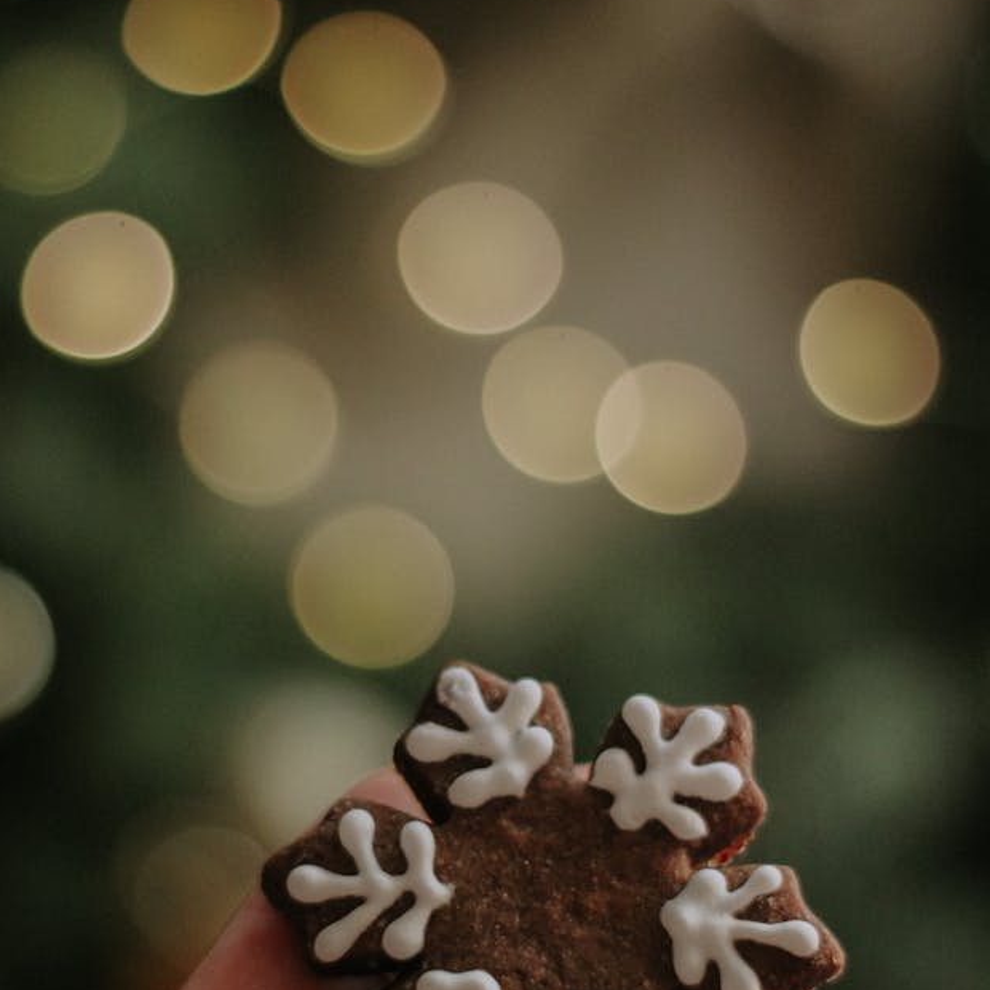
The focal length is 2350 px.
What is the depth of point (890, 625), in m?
0.320
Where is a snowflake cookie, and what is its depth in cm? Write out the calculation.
Pixel: (554, 922)
Edges: (269, 863), (840, 970)
Size in pixels = √((840 - 269)² + (970 - 863)²) = 581 px
Real size ≈ 6.4 cm
Distance from the camera = focal length × real size / size in pixels = 2350 × 6.4 / 581 = 25.9 cm
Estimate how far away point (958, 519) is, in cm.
33.1
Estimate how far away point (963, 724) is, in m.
0.308
